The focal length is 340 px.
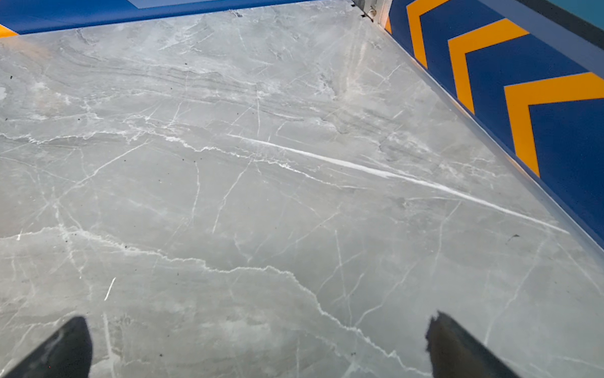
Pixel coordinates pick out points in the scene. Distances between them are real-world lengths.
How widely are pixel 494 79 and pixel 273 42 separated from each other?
0.719ft

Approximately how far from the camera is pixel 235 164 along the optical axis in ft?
0.802

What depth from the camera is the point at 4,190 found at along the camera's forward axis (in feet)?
0.685

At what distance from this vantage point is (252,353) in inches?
6.98

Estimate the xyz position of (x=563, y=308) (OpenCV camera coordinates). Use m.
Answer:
(0.138, 0.057, 0.212)

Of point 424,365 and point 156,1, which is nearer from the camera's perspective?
point 424,365

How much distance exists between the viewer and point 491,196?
25.2 centimetres

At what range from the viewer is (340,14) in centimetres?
39.4

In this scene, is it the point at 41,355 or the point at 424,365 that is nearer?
the point at 41,355

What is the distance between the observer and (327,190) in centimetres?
24.0

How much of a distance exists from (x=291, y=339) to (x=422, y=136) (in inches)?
7.01

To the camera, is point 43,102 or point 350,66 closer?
point 43,102

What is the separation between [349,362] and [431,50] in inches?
13.82

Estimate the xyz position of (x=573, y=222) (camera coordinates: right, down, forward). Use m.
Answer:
(0.214, 0.022, 0.308)

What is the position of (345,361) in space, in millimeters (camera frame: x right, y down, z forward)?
(19, 76, 181)

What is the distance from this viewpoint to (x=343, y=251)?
0.703ft

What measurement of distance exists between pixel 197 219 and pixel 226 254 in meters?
0.030

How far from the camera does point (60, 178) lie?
21.9 centimetres

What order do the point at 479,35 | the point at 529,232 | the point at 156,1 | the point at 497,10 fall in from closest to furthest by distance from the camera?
1. the point at 529,232
2. the point at 497,10
3. the point at 479,35
4. the point at 156,1

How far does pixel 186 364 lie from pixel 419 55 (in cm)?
40.6

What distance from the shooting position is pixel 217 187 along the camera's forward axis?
23.1cm

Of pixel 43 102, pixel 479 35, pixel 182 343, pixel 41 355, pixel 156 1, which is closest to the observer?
pixel 41 355

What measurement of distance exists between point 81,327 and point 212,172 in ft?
0.508
